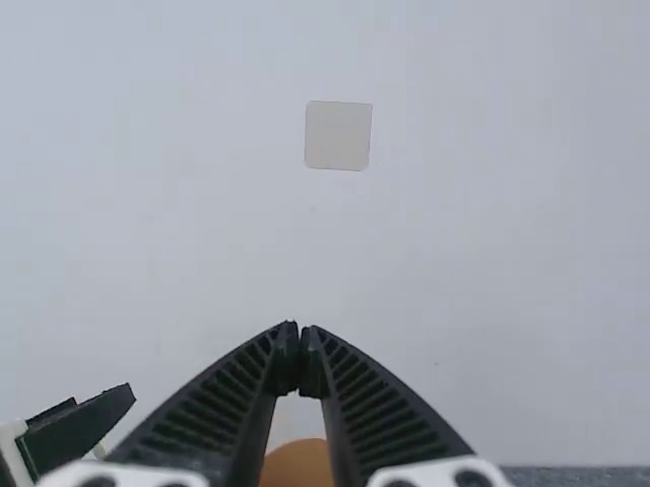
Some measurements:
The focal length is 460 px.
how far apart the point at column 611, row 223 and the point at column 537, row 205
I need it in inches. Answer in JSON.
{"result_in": 2.8}

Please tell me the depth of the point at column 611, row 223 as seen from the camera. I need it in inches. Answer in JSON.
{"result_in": 16.4}

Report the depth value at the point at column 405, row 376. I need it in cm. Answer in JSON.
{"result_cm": 47.4}

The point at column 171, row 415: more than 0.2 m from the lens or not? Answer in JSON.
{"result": false}

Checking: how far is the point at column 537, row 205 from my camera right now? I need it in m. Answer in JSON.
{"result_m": 0.412}

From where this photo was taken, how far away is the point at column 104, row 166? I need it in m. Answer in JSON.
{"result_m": 0.405}

